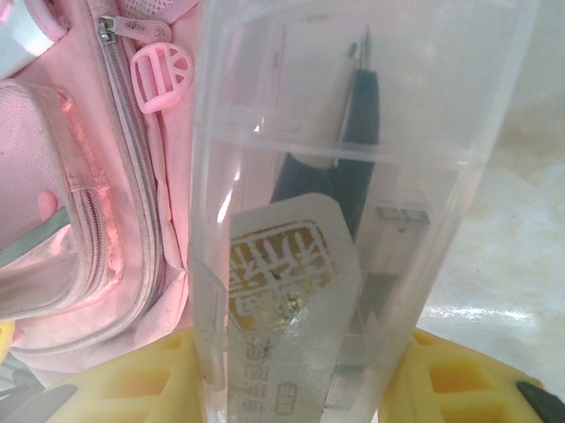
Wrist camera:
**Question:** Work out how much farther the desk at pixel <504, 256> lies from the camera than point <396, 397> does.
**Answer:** Behind point <396, 397>, at a greater camera distance, sits the desk at pixel <504, 256>, by 10.2 cm.

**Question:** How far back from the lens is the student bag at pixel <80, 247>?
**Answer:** The student bag at pixel <80, 247> appears at a camera distance of 19.5 cm.

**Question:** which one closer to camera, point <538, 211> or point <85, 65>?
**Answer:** Of point <85, 65> and point <538, 211>, the one nearer the lens is point <538, 211>.

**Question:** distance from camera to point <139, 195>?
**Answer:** From where the picture was taken, point <139, 195> is about 19.9 cm away.

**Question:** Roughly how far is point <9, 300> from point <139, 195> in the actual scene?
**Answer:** Straight-line distance, point <9, 300> to point <139, 195>: 11.8 cm.

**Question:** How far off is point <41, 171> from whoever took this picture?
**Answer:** The scene depth at point <41, 171> is 20.1 cm.

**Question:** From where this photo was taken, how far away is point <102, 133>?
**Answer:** The image puts point <102, 133> at a depth of 20.0 cm.

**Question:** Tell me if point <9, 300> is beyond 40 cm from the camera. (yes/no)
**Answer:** no

